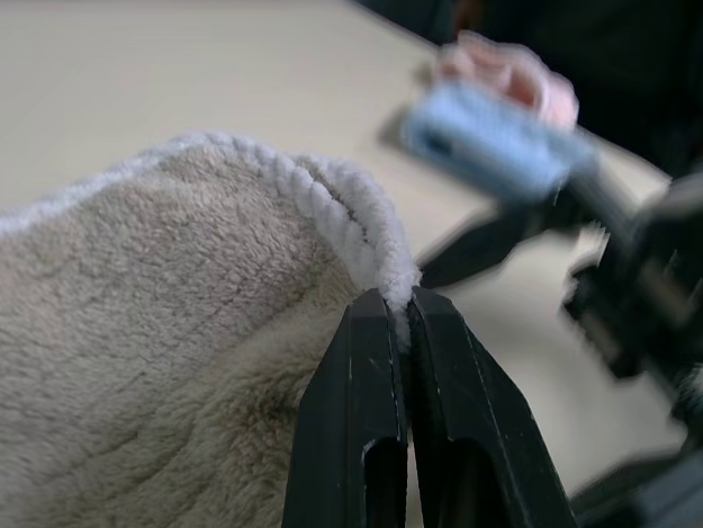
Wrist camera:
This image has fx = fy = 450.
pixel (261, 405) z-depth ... 0.09 m
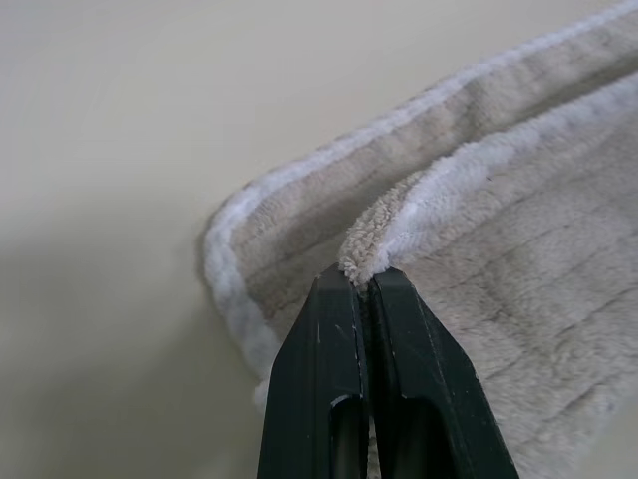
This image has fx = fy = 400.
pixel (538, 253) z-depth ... 0.11 m
